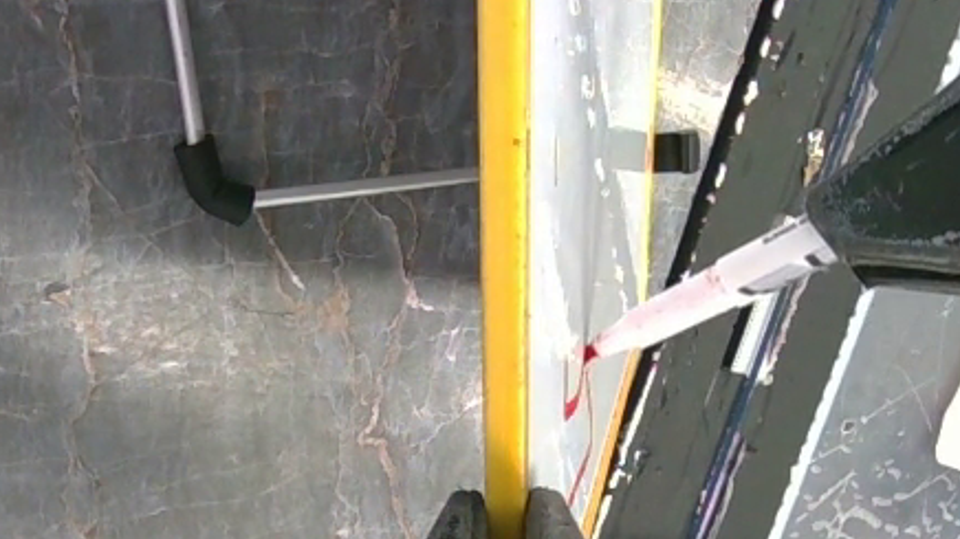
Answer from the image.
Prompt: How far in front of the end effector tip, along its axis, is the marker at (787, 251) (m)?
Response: Something like 0.04 metres.

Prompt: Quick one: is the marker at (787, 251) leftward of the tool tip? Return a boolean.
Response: False

